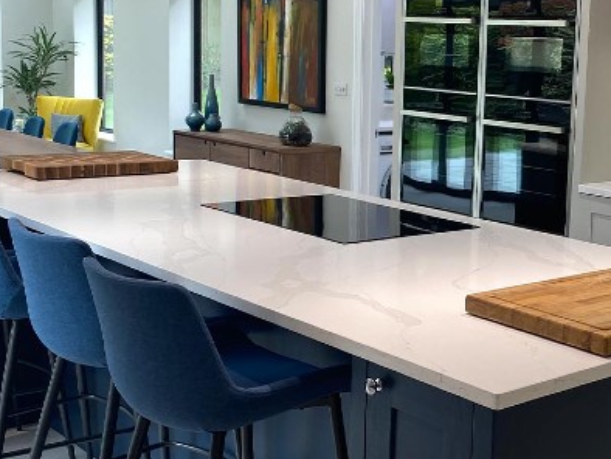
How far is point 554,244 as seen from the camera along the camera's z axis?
3126 mm

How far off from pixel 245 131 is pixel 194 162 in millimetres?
3568

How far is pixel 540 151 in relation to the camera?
195 inches

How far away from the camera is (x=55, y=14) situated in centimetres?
1127

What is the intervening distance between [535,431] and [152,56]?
7.97m

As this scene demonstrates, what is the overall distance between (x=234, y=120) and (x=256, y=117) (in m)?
0.30

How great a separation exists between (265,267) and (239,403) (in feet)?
1.60

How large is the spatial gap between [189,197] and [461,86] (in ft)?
6.79

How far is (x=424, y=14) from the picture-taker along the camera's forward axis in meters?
5.48

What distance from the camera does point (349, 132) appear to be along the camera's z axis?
727cm

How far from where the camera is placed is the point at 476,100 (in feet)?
17.2

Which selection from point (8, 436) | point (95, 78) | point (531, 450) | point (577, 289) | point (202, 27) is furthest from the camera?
point (95, 78)

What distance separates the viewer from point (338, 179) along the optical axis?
290 inches

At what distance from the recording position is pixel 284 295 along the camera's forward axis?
2401 mm

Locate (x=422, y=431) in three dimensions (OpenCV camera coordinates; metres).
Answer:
(0.23, 0.39, 2.05)

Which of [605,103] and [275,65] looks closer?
[605,103]

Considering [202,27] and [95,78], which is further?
[95,78]

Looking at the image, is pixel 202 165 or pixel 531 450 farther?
pixel 202 165

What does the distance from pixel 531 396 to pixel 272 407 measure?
0.67m

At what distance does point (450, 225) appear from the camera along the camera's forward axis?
11.1 ft

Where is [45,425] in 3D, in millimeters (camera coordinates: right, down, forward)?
(-739, 558, 3059)

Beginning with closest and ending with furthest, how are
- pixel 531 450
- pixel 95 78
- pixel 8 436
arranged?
pixel 531 450
pixel 8 436
pixel 95 78

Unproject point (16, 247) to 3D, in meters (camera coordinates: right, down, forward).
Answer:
(-0.76, 0.05, 2.82)
